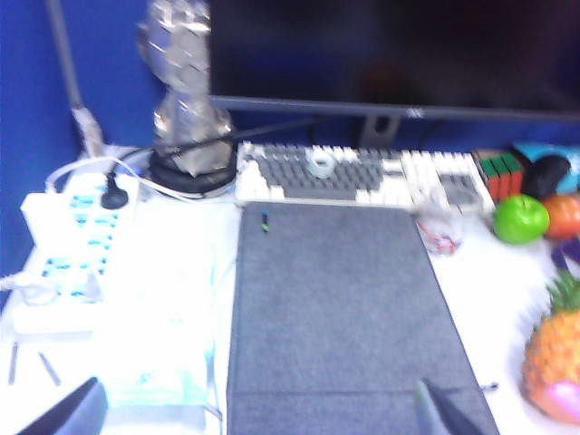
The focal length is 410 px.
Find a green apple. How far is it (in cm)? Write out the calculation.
Position in the image: (520, 217)
Edges: (521, 195), (521, 243)
Apparent span = 243 - 195 = 48 px
Real span: about 7.8 cm
Distance = focal length * real span / apparent span = 410 * 7.8 / 48 = 66.6 cm
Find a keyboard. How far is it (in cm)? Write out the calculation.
Position in the image: (275, 171)
Edges: (237, 171), (483, 184)
Apparent span = sqrt((483 - 237)^2 + (184 - 171)^2) = 246 px
Real span: about 43.3 cm
Distance = focal length * real span / apparent span = 410 * 43.3 / 246 = 72.2 cm
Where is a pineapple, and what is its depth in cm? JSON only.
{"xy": [550, 385], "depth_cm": 43.9}
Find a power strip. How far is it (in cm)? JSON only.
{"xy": [79, 275], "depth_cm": 49.5}
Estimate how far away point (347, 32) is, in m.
0.531
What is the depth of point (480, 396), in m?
0.451
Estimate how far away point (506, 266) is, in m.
0.648
